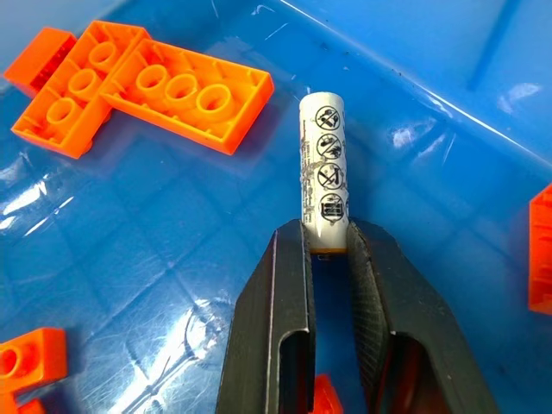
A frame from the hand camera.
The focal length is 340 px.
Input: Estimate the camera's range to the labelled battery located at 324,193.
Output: Around 9.6 centimeters.
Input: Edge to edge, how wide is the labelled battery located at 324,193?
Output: I'd estimate 1.3 centimeters.
